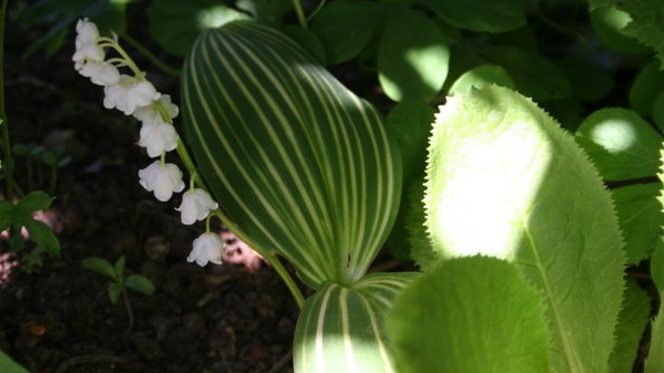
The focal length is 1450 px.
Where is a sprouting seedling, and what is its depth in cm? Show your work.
Location: (120, 282)
Edges: (93, 256), (152, 294)
Apparent size = √((152 − 93)² + (294 − 256)²) = 70 px
Actual size ≈ 2.4 cm
Depth = focal length × actual size ÷ apparent size = 1450 × 2.4 ÷ 70 = 49.7 cm
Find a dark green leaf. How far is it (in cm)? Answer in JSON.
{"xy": [474, 6], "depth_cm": 52.5}
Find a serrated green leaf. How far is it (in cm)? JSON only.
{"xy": [531, 220], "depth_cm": 43.5}
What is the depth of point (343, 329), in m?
0.434
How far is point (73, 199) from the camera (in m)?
0.541
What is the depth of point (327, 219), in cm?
46.7
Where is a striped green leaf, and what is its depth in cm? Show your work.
Location: (291, 152)
Edges: (205, 33), (370, 262)
Apparent size = √((370 − 205)² + (262 − 33)²) = 282 px
Actual size ≈ 9.3 cm
Depth = focal length × actual size ÷ apparent size = 1450 × 9.3 ÷ 282 = 47.8 cm
